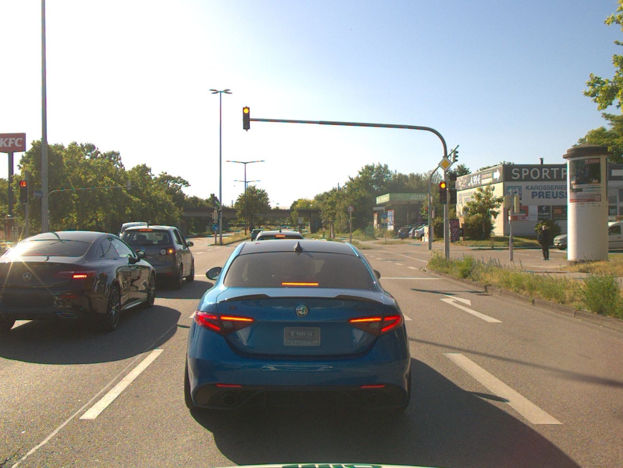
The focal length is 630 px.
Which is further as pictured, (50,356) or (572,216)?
(572,216)

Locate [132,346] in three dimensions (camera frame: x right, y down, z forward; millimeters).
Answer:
(-2337, 1401, 8159)

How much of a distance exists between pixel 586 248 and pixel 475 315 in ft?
41.9

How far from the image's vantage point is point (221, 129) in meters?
61.2

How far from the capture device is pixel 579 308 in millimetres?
12042

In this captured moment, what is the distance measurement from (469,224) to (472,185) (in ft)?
33.4

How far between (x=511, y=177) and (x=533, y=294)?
142 feet

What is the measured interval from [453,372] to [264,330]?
3.25m

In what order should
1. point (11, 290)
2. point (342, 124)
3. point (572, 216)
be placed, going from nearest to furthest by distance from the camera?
1. point (11, 290)
2. point (572, 216)
3. point (342, 124)

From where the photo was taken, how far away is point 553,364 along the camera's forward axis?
24.9 feet

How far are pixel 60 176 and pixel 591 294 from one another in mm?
67542

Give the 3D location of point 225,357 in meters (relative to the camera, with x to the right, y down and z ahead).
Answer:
(-0.62, 0.84, 4.50)

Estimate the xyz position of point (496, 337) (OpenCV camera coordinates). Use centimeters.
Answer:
(275, 146, 943)

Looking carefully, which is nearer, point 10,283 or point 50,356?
point 50,356

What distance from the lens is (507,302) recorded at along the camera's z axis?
14.4 metres

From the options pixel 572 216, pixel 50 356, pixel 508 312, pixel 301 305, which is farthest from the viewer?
pixel 572 216

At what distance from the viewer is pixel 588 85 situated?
2591 cm

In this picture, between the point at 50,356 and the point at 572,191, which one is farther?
the point at 572,191

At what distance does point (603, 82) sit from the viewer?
25.4m

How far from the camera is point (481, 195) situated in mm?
54120

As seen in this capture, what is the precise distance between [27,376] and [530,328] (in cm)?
767

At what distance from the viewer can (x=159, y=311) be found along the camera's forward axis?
11734mm

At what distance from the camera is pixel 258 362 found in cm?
455
